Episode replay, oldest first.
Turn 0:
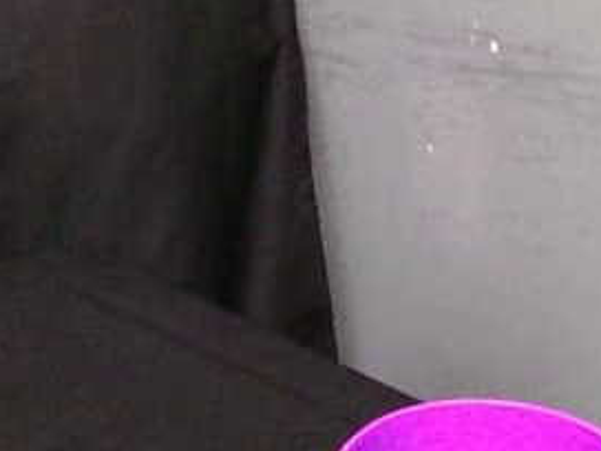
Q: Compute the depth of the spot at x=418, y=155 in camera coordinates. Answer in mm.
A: 915 mm
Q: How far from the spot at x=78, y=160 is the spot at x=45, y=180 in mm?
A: 36 mm
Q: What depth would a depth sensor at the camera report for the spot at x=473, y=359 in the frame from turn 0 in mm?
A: 935 mm
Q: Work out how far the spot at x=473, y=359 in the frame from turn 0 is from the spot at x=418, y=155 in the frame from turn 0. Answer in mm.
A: 229 mm
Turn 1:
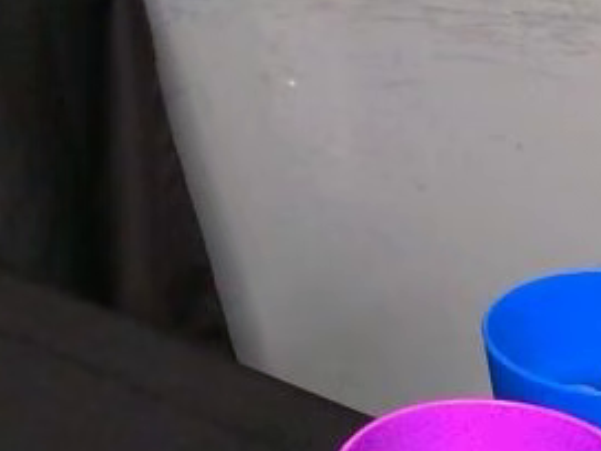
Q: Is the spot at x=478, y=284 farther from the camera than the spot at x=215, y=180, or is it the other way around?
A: the spot at x=215, y=180
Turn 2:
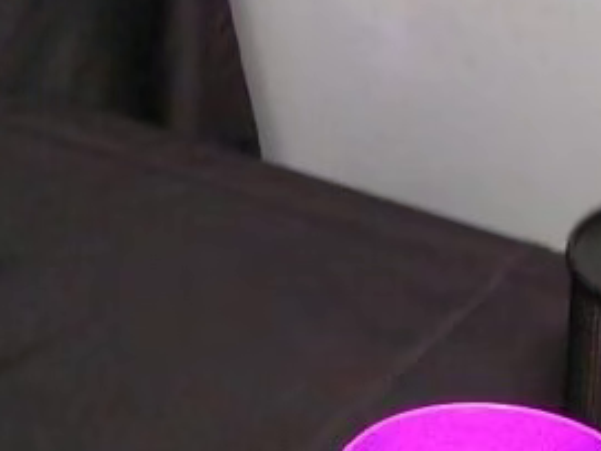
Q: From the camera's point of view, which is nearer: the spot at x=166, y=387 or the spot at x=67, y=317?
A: the spot at x=166, y=387
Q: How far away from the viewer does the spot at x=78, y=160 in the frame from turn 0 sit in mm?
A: 874 mm
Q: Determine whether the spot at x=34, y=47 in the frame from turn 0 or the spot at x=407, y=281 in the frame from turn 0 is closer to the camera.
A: the spot at x=34, y=47 in the frame from turn 0
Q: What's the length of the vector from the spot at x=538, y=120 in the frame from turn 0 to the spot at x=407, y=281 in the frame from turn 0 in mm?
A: 281 mm
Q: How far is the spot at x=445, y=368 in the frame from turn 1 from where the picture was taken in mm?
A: 839 mm
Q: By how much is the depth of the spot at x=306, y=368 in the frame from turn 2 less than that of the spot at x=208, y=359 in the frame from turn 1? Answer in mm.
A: 144 mm
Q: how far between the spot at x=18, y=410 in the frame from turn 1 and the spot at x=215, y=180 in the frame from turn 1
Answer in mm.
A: 484 mm
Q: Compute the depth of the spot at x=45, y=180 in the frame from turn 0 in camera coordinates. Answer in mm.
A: 864 mm
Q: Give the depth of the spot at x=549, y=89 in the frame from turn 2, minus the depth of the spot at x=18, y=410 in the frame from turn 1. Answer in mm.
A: 221 mm
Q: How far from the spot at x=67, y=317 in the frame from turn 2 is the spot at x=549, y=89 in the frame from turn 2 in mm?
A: 476 mm
